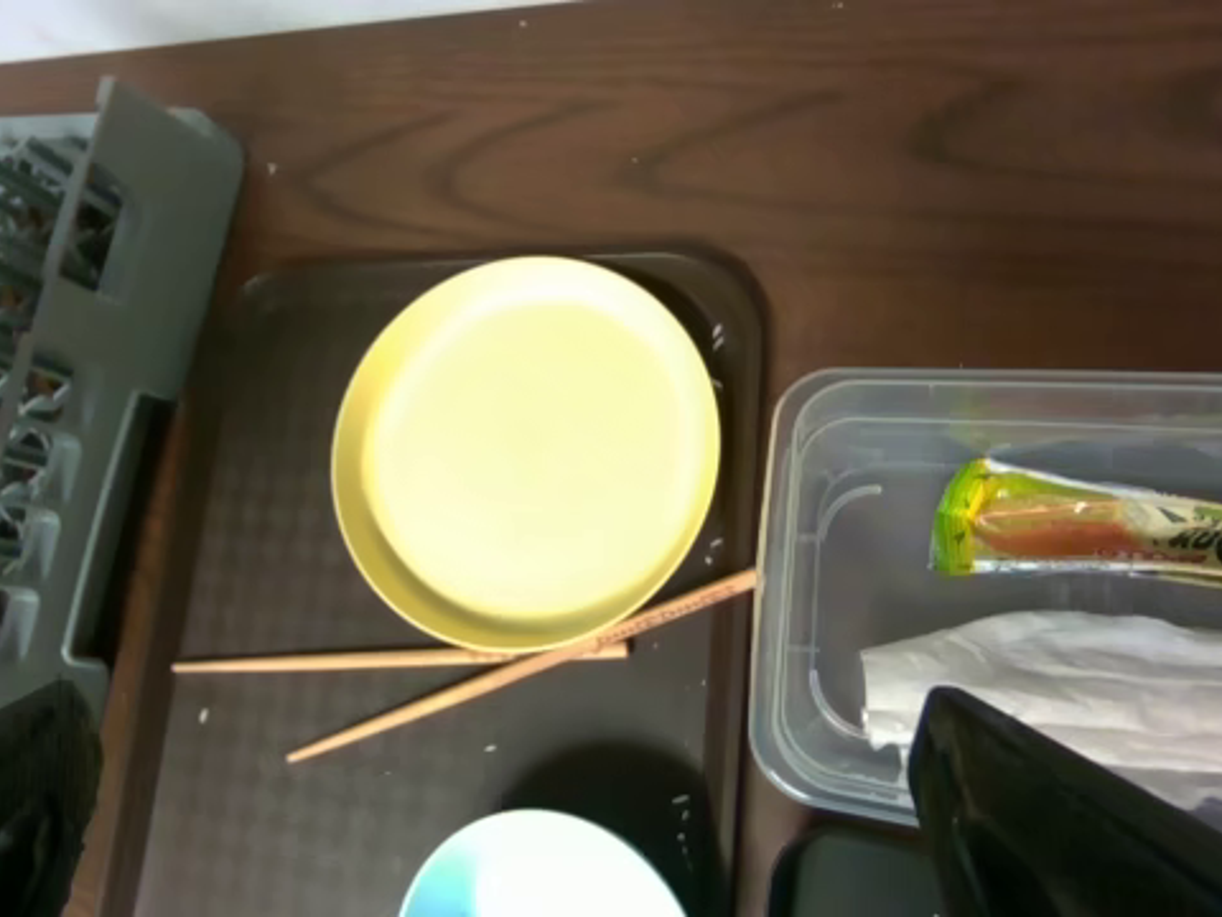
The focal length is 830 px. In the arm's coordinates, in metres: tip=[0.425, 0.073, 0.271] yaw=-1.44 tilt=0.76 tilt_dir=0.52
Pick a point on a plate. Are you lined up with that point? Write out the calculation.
Plate: at (528, 444)
Spot straight below the gripper: (718, 702)
Offset right in the picture ≈ -0.082 m
Offset up in the picture ≈ 0.118 m
Picture right, in the arm's axes = (cos(yaw), sin(yaw)) = (cos(-1.44), sin(-1.44)) = (0.130, -0.991)
Picture up, in the arm's axes = (-sin(yaw), cos(yaw)) = (0.991, 0.130)
Move = offset right · picture right + offset up · picture up = -0.082 · (0.130, -0.991) + 0.118 · (0.991, 0.130) = (0.106, 0.097) m
Target = tip + move = (0.425, 0.073) + (0.106, 0.097) = (0.531, 0.170) m
Distance to move = √(0.106² + 0.097²) = 0.144 m
Lined up (within 0.02 m)? 0.144 ≥ 0.02, so no
